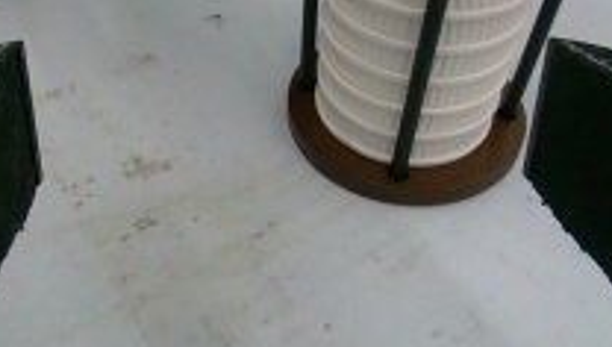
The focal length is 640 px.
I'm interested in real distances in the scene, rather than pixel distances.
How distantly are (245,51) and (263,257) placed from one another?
0.129 meters

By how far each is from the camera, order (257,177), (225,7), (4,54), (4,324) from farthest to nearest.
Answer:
(225,7), (257,177), (4,324), (4,54)

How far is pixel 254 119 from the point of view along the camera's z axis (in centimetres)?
30.2

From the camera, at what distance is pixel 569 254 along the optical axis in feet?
0.865

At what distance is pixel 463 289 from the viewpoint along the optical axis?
0.249m

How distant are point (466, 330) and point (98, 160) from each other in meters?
0.165

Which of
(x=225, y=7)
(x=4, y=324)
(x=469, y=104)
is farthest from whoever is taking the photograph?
(x=225, y=7)

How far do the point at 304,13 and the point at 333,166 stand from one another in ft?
0.217

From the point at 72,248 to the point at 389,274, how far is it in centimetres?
12.4

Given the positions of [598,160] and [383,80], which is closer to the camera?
[598,160]

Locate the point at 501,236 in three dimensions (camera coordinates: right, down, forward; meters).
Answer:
(0.076, 0.024, 0.267)

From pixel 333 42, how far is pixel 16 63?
170 millimetres

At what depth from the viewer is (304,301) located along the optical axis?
241 mm

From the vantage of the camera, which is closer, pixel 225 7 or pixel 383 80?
pixel 383 80

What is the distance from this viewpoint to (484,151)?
280 mm

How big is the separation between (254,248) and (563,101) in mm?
166

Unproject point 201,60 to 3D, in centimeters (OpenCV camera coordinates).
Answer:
(-5.5, -6.0, 32.9)

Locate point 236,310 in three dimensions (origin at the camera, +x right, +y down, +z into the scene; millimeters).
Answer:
(-26, 49, 236)

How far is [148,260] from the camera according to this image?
9.74 inches

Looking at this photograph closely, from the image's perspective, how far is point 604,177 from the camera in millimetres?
98

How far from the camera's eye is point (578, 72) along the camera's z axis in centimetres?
10.1

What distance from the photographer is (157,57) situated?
0.328 m
